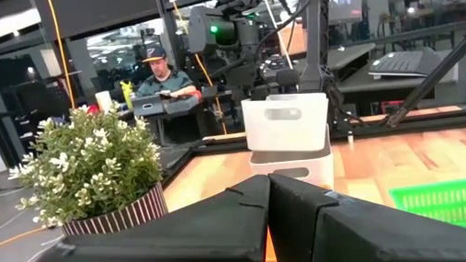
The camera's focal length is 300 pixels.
### Determine whether the plant must move left or right to become horizontally centred in the image.
Right.

### Toward the plant: must the green basket at (465, 202) shift left or right in the frame?
Left.

### Would the fingertips end up beyond the green basket at (465, 202) if the gripper moved forward exactly 10 cm? Return a boolean.
False

